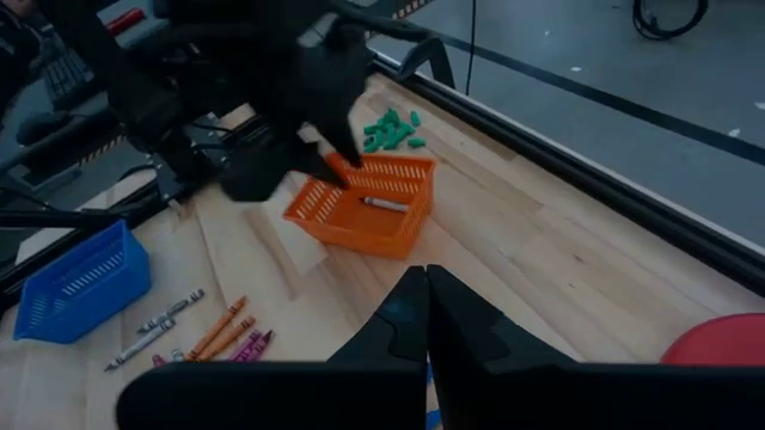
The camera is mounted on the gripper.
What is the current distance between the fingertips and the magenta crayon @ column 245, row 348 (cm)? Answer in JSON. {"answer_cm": 35.7}
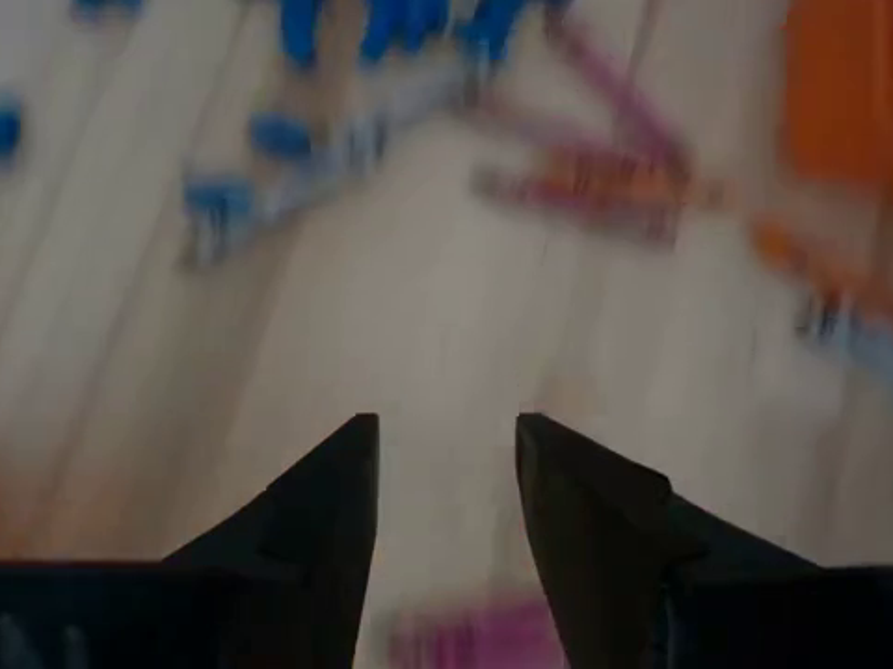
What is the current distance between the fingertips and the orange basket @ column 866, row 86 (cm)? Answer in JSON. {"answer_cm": 22.8}
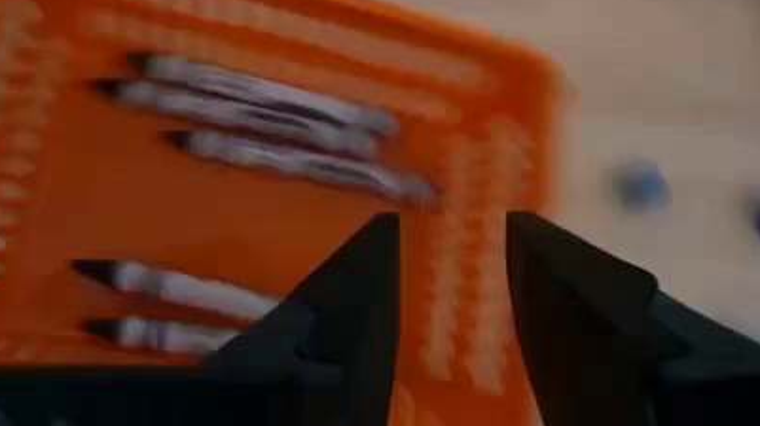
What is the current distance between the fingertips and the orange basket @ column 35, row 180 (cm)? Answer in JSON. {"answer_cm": 13.4}
